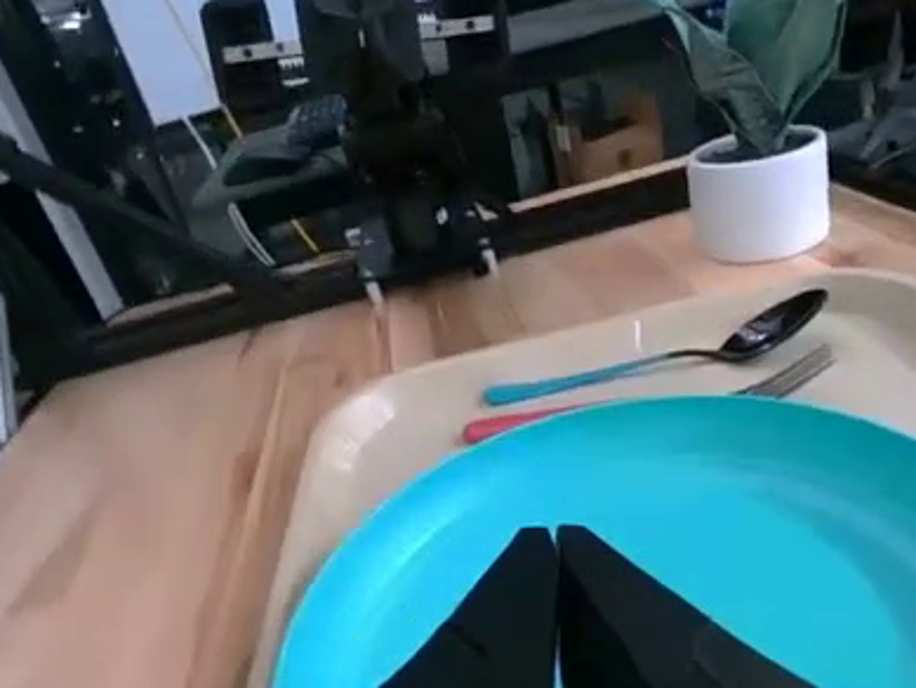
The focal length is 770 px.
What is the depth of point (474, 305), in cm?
61.1
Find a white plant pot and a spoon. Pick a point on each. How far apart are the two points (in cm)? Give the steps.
White plant pot: pixel (759, 199), depth ≈ 52.8 cm
Spoon: pixel (785, 319), depth ≈ 42.8 cm
Offset in the image plane ≈ 9.9 cm
Depth offset = 52.8 - 42.8 = 10.0 cm
Straight-line distance = sqrt(offset in the image plane^2 + depth offset^2) = sqrt(9.9^2 + 10.0^2) = 14.1 cm
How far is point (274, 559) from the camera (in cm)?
37.3
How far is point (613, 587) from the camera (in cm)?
8.3
